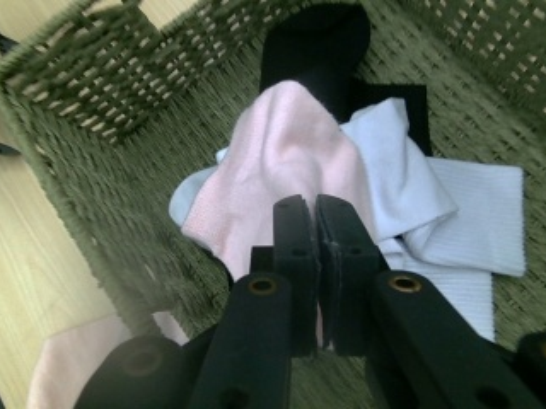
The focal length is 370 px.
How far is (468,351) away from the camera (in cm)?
5.5

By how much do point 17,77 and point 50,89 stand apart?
19mm

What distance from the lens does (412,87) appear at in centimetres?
25.6

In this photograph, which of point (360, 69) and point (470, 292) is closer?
point (470, 292)

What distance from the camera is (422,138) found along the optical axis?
25.1 cm

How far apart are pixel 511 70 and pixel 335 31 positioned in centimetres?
12.0

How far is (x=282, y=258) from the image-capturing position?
0.262ft

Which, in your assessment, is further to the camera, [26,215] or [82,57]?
[26,215]

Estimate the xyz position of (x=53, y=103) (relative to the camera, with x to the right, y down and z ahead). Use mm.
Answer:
(-133, -62, 226)

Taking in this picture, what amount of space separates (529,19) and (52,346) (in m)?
0.386

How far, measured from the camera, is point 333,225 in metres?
0.093

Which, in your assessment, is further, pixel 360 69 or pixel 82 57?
pixel 360 69

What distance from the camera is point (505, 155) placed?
0.245 m

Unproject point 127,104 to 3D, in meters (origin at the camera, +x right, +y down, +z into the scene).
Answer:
(-0.104, -0.071, 0.264)

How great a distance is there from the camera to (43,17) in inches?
13.75

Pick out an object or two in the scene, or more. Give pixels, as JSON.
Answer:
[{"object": "pink sock", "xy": [275, 183]}]

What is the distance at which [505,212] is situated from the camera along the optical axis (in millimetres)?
227

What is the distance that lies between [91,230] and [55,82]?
0.102 metres
